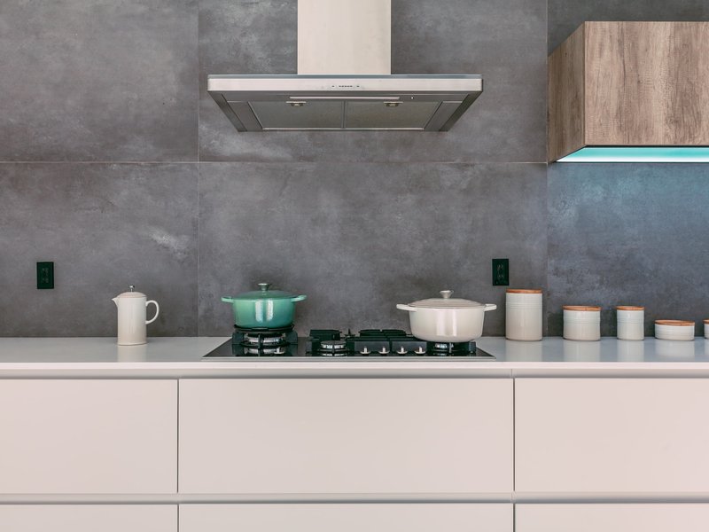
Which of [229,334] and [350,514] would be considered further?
[229,334]

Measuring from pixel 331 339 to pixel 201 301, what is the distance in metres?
0.70

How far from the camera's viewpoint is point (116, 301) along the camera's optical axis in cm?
199

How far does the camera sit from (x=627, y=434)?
5.54 feet

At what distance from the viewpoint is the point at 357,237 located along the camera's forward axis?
2336mm

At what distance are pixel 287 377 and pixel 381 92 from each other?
0.95 m

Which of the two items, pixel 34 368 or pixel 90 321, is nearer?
pixel 34 368

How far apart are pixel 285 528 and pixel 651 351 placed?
1356mm

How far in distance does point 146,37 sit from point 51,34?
391 millimetres

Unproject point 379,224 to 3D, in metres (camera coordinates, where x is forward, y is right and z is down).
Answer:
(2.34, 0.11, -0.18)

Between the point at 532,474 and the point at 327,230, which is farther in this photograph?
the point at 327,230

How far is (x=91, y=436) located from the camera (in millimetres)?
1683

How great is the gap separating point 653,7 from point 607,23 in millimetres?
599

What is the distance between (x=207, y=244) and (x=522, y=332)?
1.33 meters

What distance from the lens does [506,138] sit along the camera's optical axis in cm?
233

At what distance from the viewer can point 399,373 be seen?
66.7 inches

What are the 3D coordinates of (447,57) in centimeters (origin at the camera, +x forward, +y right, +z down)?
(233, 40, -88)

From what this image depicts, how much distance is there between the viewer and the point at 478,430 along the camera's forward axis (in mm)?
1689

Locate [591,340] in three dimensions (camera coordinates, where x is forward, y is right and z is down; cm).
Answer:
(214, 92, 29)

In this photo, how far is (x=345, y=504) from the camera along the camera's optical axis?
169 cm

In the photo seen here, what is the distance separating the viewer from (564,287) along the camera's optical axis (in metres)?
2.35
